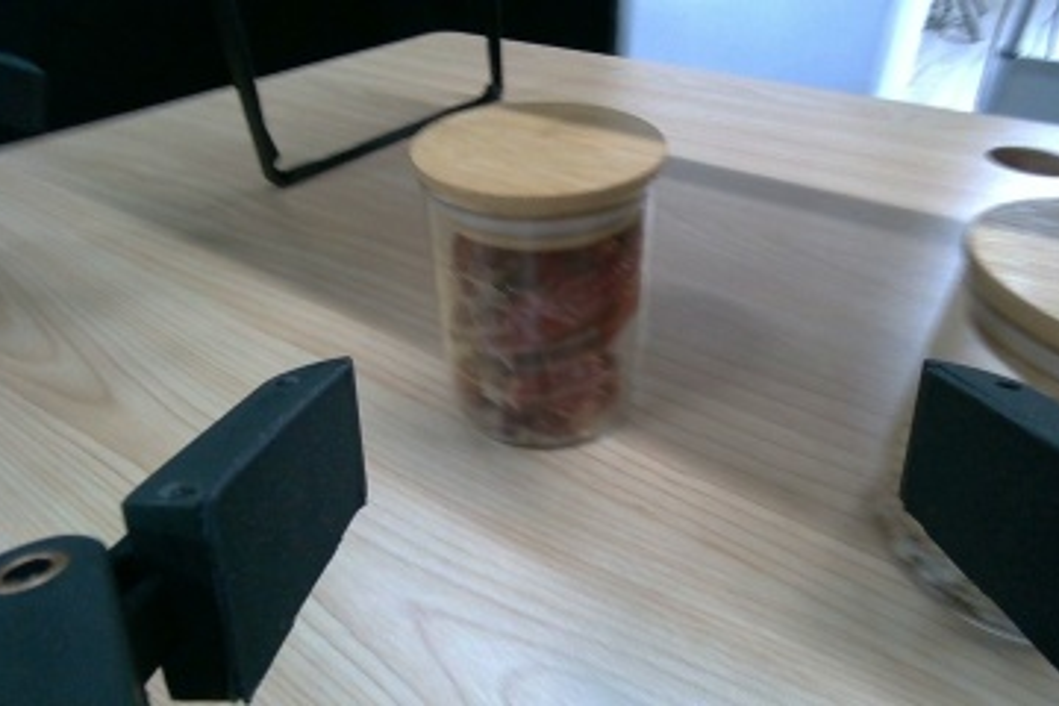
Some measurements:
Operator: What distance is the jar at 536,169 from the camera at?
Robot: 15.7 cm
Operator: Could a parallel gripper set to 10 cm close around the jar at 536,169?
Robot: yes
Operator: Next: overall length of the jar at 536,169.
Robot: 10.1 cm
